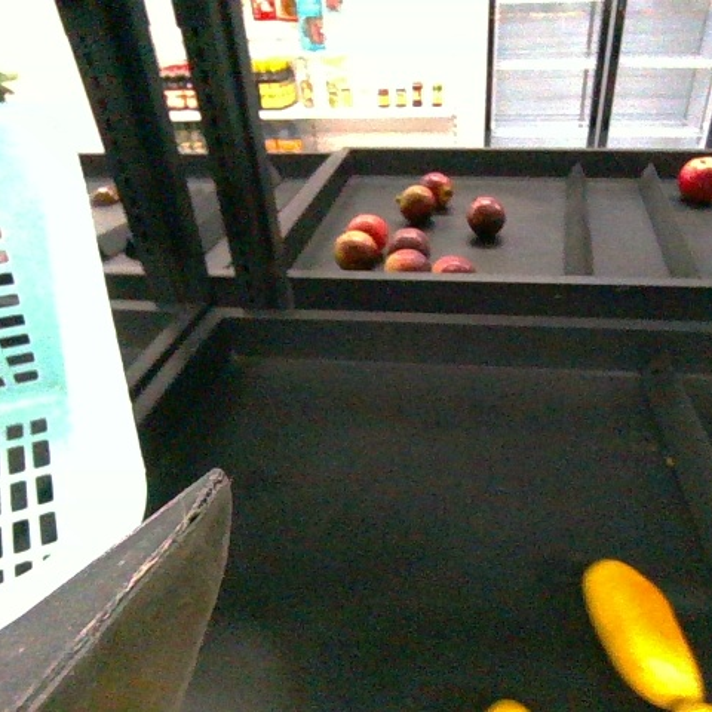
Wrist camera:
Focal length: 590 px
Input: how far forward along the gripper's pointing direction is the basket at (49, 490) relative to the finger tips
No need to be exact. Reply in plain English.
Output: The gripper's remaining advance to be level with the basket at (49, 490) is 21 centimetres.
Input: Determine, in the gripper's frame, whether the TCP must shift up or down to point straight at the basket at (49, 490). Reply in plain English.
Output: To aim directly at the basket at (49, 490), the end effector must shift, in its own frame, down.
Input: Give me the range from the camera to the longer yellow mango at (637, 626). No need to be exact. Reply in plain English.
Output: From the viewpoint of this photo, the longer yellow mango at (637, 626) is 46 centimetres away.
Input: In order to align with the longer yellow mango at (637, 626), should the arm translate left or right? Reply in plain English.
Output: With the gripper as reference, the longer yellow mango at (637, 626) sits to the right.
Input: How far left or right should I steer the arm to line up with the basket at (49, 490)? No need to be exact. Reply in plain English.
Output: The lateral offset of the basket at (49, 490) from the gripper fingertips is 25 centimetres left.
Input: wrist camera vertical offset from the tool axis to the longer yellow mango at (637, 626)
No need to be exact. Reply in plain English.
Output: In the wrist view, the vertical jog that puts the tool tip in line with the longer yellow mango at (637, 626) is 34 centimetres down.
